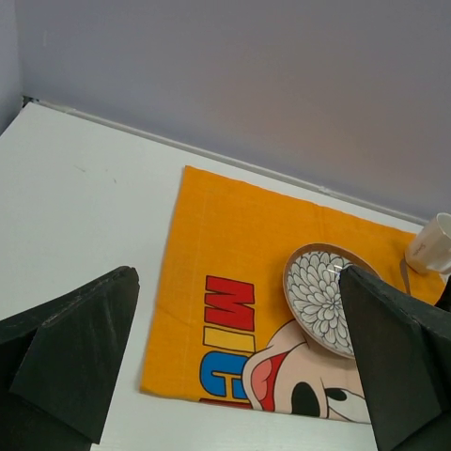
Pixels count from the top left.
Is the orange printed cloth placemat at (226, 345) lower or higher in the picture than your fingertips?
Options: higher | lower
lower
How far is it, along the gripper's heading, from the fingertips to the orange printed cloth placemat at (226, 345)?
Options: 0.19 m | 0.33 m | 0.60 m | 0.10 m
0.10 m
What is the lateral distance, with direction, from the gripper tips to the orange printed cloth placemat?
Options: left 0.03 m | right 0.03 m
left 0.03 m
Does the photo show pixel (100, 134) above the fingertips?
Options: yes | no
yes
